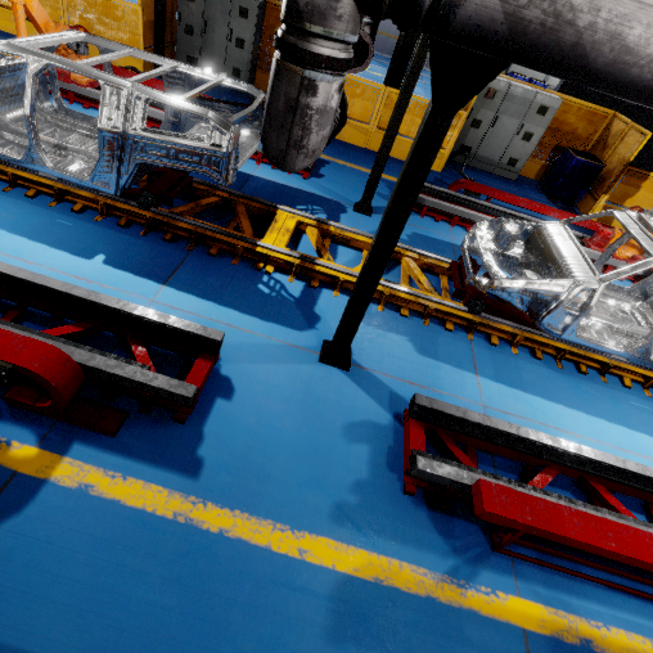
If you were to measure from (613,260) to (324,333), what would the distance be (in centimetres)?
667

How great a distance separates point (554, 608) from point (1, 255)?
6.36 metres

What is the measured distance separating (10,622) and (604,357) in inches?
268

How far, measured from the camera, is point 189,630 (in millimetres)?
2769

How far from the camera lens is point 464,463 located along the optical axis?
4.07 m

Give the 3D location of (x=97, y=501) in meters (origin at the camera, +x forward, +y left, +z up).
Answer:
(3.10, 1.71, -1.29)

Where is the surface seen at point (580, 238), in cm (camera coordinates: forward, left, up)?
(887, -539, 191)

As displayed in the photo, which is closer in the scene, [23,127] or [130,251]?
[130,251]

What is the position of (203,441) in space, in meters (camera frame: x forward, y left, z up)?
(3.66, 1.08, -0.99)

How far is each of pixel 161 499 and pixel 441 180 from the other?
9354mm

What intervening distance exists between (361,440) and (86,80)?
844 cm

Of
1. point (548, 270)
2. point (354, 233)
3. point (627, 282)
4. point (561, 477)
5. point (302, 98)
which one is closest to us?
point (302, 98)

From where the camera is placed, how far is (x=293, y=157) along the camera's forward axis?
275 centimetres

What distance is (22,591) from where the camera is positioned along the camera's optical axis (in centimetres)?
265

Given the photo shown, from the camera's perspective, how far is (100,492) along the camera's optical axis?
10.3 feet

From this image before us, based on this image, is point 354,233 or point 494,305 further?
point 354,233

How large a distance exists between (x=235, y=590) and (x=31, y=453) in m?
1.87

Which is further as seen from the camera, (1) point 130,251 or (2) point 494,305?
(2) point 494,305

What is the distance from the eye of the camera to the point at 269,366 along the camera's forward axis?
14.6 feet

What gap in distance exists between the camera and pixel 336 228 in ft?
21.4

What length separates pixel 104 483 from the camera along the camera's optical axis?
320cm

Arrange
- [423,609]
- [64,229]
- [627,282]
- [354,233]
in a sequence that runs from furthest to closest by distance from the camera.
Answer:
[627,282], [354,233], [64,229], [423,609]

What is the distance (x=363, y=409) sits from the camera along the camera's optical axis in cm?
440
